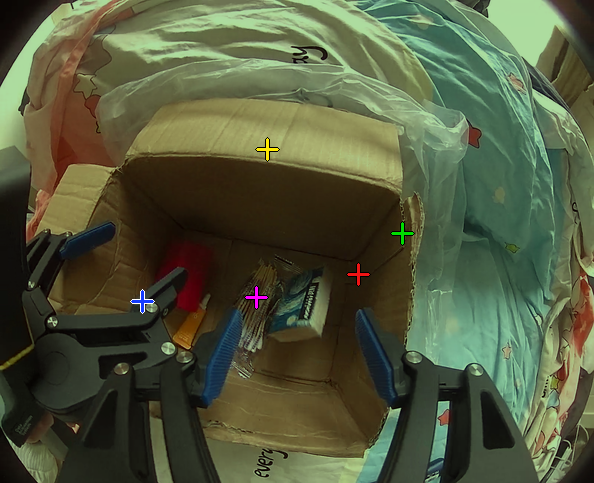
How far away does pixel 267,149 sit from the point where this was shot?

Looks like 14.3 centimetres.

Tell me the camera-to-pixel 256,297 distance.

The depth is 25.2 centimetres.

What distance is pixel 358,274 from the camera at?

Roughly 23.9 centimetres from the viewpoint.

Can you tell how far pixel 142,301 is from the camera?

Somewhere near 10.6 centimetres.

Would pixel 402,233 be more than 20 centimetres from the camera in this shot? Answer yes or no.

No

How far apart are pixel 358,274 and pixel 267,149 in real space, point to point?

My estimate is 15.9 centimetres.

